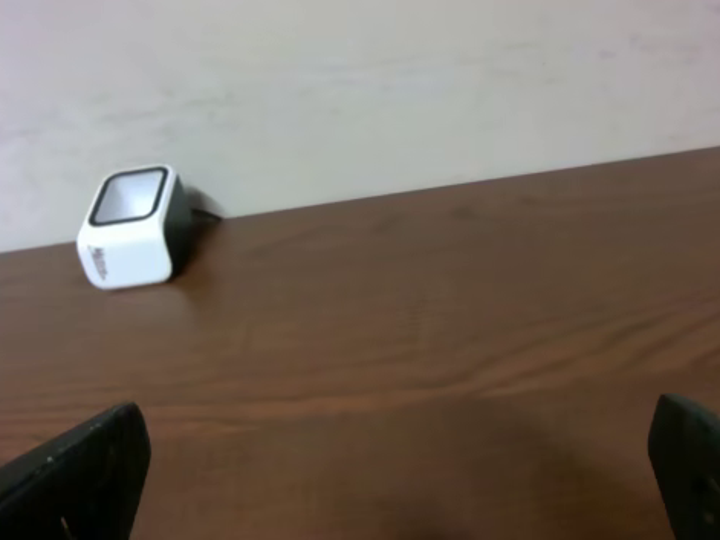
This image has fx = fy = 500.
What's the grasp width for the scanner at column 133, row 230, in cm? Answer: The real-world width of the scanner at column 133, row 230 is close to 11.9 cm.
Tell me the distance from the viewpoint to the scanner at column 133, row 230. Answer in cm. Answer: The z-distance from the camera to the scanner at column 133, row 230 is 47.9 cm.
